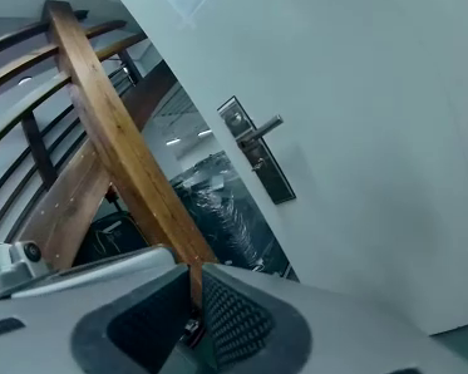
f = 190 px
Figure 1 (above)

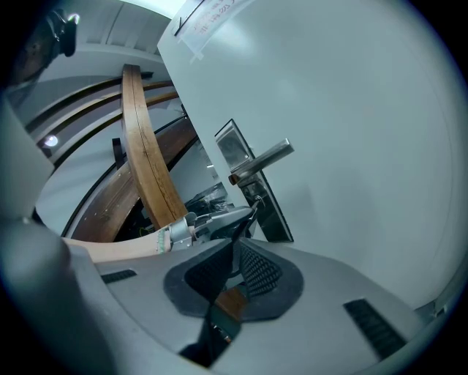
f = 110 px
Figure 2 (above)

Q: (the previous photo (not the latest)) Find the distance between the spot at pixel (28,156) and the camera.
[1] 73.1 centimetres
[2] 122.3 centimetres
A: 2
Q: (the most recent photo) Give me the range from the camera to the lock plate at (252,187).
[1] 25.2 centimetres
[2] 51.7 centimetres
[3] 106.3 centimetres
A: 1
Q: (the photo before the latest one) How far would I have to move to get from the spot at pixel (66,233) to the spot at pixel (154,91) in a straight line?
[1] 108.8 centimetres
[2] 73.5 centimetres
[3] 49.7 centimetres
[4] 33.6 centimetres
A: 1
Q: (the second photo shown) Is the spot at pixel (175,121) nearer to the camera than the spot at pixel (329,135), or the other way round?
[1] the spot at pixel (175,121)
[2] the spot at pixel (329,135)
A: 2
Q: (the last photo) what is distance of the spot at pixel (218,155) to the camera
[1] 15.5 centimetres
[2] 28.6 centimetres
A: 2
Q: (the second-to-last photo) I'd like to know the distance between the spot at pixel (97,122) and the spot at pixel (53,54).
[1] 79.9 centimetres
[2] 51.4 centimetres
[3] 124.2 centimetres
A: 2
